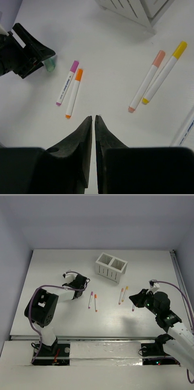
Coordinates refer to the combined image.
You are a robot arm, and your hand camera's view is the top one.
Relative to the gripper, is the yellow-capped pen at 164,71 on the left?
No.
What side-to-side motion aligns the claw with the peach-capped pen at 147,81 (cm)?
Right: 9.1 cm.
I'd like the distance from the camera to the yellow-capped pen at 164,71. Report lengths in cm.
About 27.2 cm.
